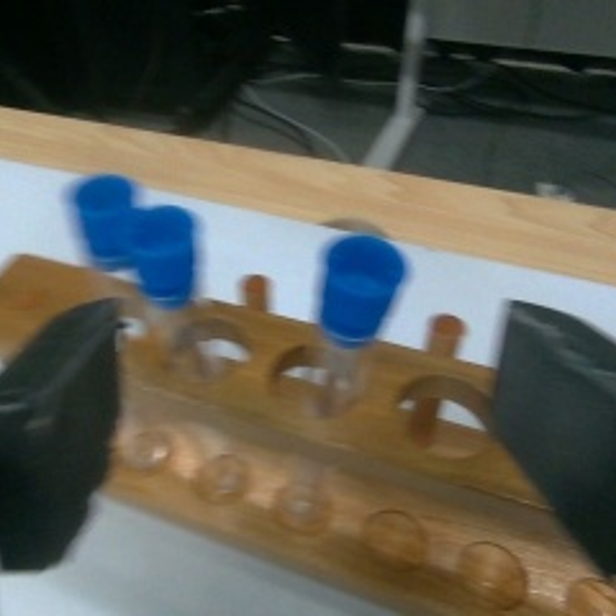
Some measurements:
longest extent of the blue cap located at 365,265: 0.9 inches
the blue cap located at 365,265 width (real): 0.5 inches
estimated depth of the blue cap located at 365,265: 4.3 inches
